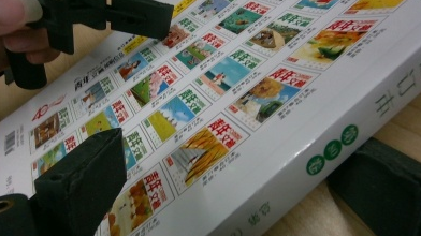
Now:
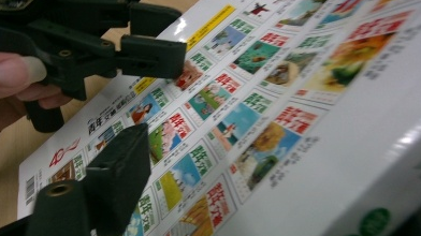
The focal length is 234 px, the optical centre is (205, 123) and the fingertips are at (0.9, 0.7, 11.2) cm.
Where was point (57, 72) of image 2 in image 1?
[50, 14]
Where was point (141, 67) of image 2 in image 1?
[129, 22]
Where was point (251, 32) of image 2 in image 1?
[235, 1]
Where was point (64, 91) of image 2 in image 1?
[54, 39]
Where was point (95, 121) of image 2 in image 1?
[81, 79]
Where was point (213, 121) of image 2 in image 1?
[200, 70]
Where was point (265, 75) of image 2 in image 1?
[249, 36]
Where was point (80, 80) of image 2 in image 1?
[70, 26]
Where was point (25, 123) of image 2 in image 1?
[3, 87]
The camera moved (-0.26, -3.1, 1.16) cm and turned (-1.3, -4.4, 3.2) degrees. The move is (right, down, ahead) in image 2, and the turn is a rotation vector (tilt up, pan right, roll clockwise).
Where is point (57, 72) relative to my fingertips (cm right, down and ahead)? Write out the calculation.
In image 1: (50, 14)
Lens distortion: small
With the camera's turn undone = (50, 14) rotated by (1.3, 4.4, -3.2) degrees = (68, 21)
Disparity in y = 21 - 72 = -51 px
Pixels from centre = 21 - 123 = -102 px
Depth = (focal length * move down - pixels from centre * move ahead) / disparity = (234 * (-3.1) - (-102) * 1.16) / (-51) = (-725.4 - (-118.32)) / (-51) = -607.08 / (-51) = 11.9 cm
Right of the camera = (x - centre x) * depth / focal length = (57 - 205) * 11.9 / 234 = -7.5 cm
Down from the camera = (y - centre y) * depth / focal length = (72 - 123) * 11.9 / 234 = -2.6 cm
From the fingertips = (right, down, depth) - fingertips = (-7.5, -2.6, 11.9) - (0.9, 0.7, 11.2) = (-8.4, -3.3, 0.7) cm
Between the fingers? no
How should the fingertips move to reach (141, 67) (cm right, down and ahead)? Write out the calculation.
In image 1: (129, 22)
Lens distortion: small
With the camera's turn undone = (129, 22) rotated by (1.3, 4.4, -3.2) degrees = (142, 22)
Disparity in y = 22 - 67 = -45 px
Pixels from centre = 22 - 123 = -101 px
Depth = (focal length * move down - pixels from centre * move ahead) / disparity = (234 * (-3.1) - (-101) * 1.16) / (-45) = (-725.4 - (-117.16)) / (-45) = -608.24 / (-45) = 13.5 cm
Right of the camera = (x - centre x) * depth / focal length = (141 - 205) * 13.5 / 234 = -3.7 cm
Down from the camera = (y - centre y) * depth / focal length = (67 - 123) * 13.5 / 234 = -3.2 cm
From the fingertips = (right, down, depth) - fingertips = (-3.7, -3.2, 13.5) - (0.9, 0.7, 11.2) = (-4.6, -3.9, 2.3) cm
Between the fingers? no
